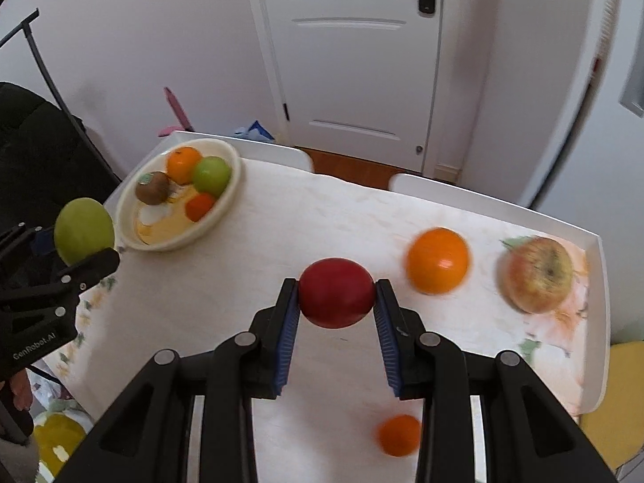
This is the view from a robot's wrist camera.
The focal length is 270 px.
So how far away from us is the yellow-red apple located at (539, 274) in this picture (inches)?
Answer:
7.0
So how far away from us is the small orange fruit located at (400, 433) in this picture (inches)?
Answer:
5.6
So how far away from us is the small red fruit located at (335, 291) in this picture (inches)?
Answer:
4.1
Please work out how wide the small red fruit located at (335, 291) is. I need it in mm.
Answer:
31
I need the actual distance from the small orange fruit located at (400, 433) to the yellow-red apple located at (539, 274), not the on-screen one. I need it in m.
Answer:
0.167
